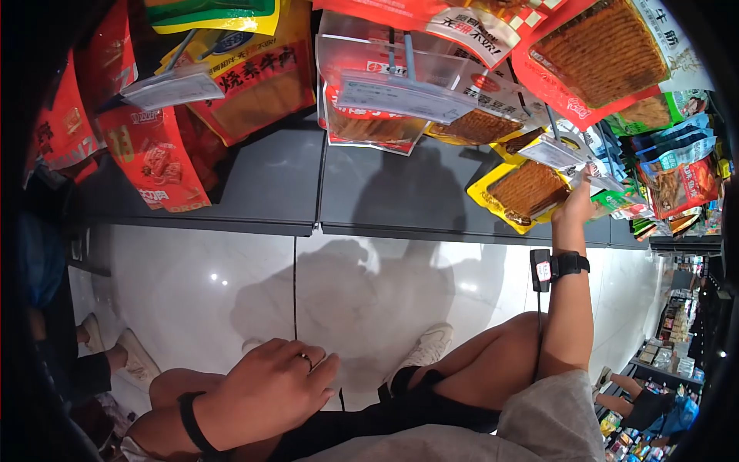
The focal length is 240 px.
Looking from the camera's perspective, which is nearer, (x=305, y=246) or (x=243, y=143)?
(x=243, y=143)

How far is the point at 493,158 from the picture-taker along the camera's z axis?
0.527 meters

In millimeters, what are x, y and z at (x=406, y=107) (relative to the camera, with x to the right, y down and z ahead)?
(20, -98, 164)

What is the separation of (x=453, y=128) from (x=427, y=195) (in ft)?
0.488

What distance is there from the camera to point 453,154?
1.629 feet

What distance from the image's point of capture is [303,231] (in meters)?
0.443

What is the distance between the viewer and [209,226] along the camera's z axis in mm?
403

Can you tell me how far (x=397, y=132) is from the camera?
36.7 cm

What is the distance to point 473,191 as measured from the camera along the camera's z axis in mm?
469

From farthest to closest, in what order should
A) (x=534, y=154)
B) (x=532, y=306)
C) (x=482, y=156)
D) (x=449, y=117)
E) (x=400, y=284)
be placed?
(x=532, y=306)
(x=400, y=284)
(x=482, y=156)
(x=534, y=154)
(x=449, y=117)

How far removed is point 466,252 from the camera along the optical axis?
69.6 centimetres

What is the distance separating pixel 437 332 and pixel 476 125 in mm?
555

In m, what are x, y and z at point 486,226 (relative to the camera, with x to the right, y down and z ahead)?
(0.249, -0.019, 0.519)

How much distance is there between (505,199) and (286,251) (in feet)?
1.761

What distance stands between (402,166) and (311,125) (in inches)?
8.15

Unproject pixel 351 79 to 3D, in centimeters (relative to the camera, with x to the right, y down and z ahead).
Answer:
(-1.8, -9.7, 12.5)

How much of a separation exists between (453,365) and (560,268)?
280 mm

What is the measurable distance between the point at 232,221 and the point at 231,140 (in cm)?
15.9

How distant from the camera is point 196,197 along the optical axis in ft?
1.098

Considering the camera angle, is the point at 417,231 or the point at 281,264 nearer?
the point at 417,231

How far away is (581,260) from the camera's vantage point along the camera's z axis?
0.269 meters

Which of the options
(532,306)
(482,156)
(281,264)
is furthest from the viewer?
(532,306)

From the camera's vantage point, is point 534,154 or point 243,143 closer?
point 534,154
